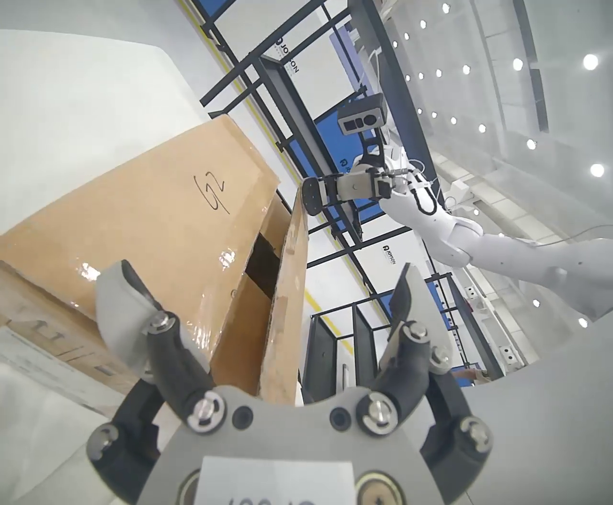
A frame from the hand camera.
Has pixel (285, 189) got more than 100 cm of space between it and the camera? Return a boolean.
True

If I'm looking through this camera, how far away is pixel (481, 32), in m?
3.271

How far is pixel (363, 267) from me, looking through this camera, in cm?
356.3

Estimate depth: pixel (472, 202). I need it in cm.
477.0

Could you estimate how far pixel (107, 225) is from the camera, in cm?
12.5

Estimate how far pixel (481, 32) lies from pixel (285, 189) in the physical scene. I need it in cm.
432.9

